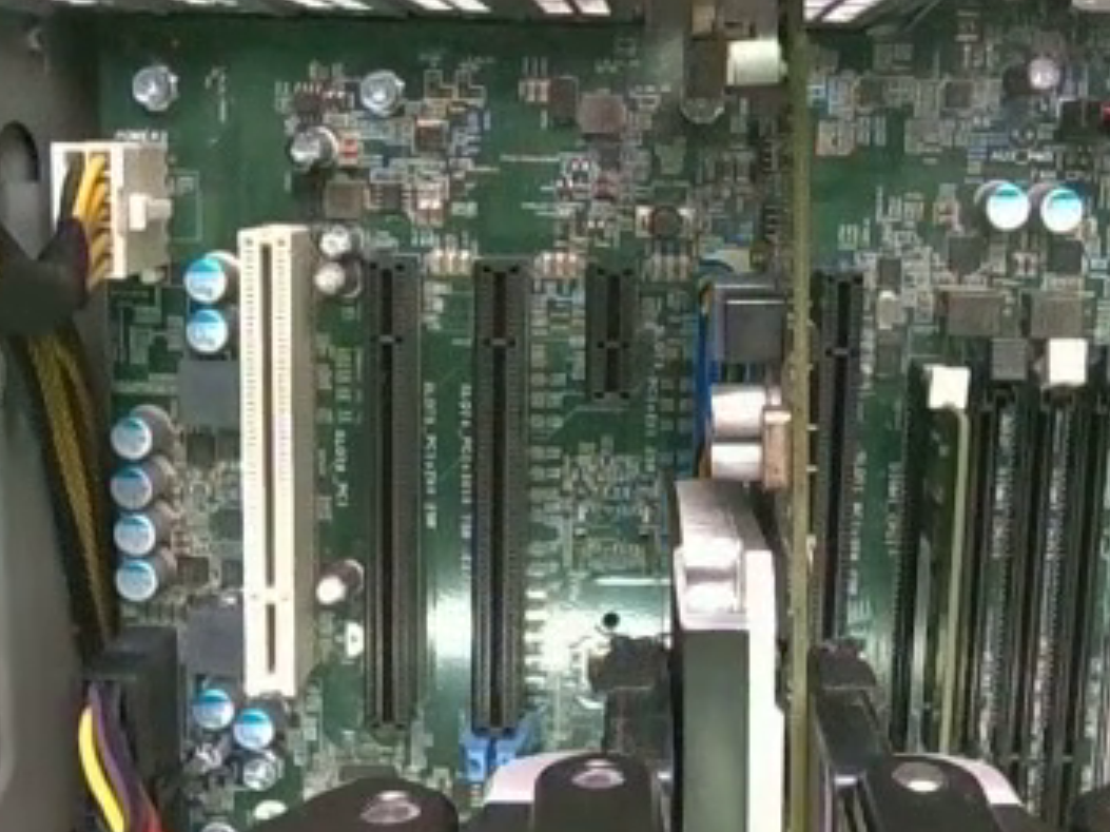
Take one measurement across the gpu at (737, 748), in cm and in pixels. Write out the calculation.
Physical size ≈ 1.2 cm
Opposite edges: (675, 748), (782, 748)
Apparent size = 782 − 675 = 107 px
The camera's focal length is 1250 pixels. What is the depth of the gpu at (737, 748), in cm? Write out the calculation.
Depth = focal length × physical size / apparent size = 1250 × 1.2 / 107 = 14.0 cm
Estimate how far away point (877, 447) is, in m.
0.236
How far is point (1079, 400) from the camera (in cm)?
22.7
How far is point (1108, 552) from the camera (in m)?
0.238
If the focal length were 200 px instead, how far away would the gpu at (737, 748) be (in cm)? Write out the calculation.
Depth = focal length × physical size / apparent size = 200 × 1.2 / 107 = 2.2 cm
